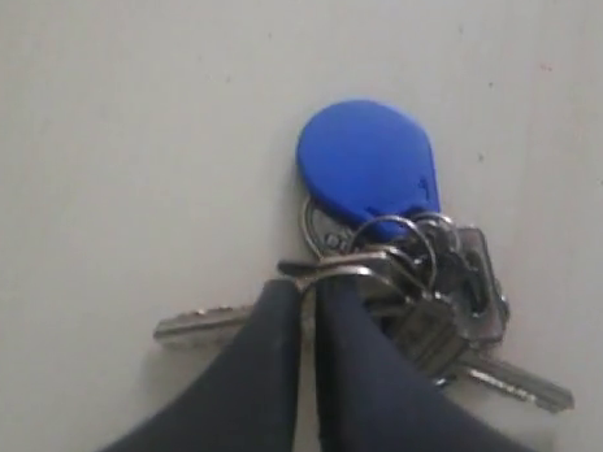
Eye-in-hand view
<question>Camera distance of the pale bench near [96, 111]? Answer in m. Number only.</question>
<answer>0.16</answer>
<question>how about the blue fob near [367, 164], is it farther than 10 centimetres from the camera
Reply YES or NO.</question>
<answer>YES</answer>
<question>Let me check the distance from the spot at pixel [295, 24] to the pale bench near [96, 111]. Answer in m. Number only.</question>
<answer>0.05</answer>
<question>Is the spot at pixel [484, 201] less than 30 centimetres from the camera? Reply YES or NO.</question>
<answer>YES</answer>
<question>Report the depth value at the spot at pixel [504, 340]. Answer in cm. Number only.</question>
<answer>15</answer>
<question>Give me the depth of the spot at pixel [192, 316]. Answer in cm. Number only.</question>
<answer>14</answer>
